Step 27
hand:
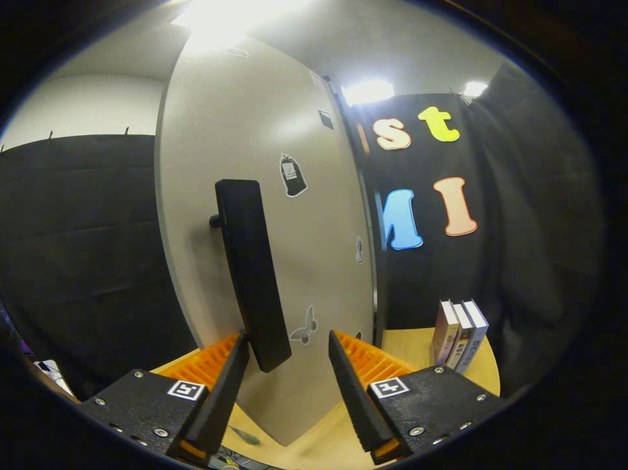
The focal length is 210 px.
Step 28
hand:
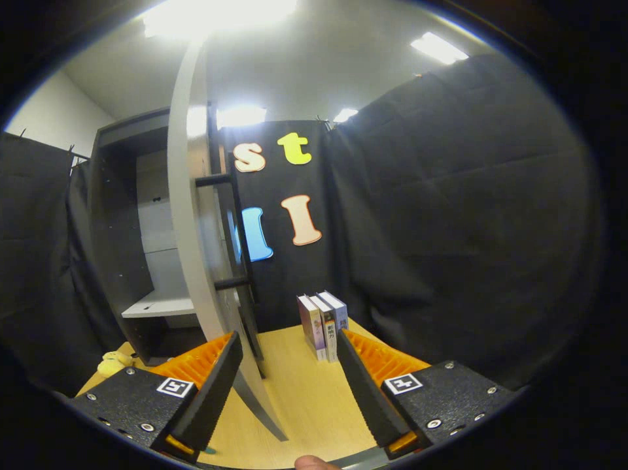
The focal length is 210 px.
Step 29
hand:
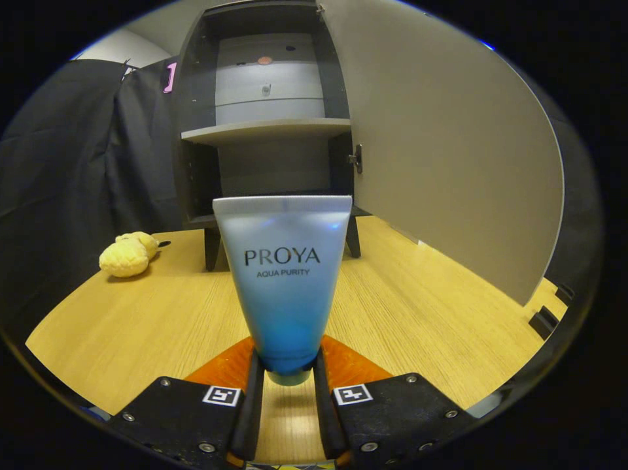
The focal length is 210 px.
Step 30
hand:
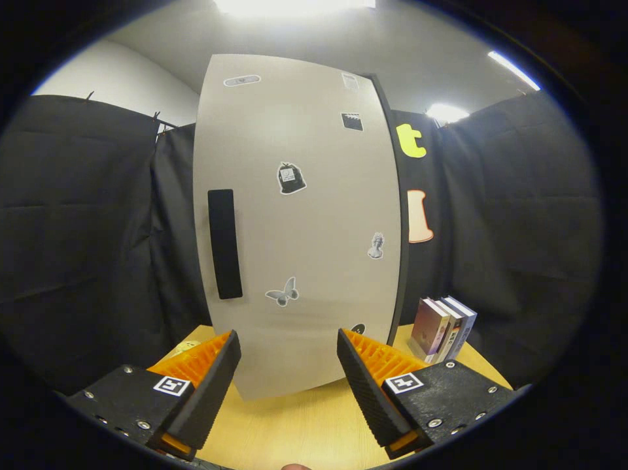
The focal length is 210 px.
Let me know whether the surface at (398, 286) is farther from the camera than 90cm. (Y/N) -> N
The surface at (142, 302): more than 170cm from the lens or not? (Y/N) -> N
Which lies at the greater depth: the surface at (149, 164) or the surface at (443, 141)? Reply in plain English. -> Looking at the surface at (149, 164) and the surface at (443, 141), the one further back is the surface at (443, 141).
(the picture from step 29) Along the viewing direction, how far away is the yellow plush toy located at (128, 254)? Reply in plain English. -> Seen from the camera, the yellow plush toy located at (128, 254) lies at a depth of 35.9cm.
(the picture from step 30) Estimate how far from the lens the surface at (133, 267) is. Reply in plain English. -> The surface at (133, 267) appears at a camera distance of 71.9cm.
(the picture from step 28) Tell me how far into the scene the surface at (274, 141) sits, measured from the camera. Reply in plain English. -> The surface at (274, 141) is at a depth of 116.9cm.
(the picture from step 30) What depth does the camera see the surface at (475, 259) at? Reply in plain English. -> The distance from the camera to the surface at (475, 259) is 87.1cm.
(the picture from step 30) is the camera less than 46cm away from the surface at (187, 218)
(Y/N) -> N
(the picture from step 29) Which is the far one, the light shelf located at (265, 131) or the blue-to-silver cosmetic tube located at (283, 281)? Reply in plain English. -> Measured from the camera, the farther of the light shelf located at (265, 131) and the blue-to-silver cosmetic tube located at (283, 281) is the light shelf.
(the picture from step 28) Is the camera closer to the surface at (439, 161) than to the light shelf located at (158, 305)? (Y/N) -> N
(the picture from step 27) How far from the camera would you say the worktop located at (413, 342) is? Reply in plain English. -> The photo places the worktop located at (413, 342) at a depth of 63.8cm.
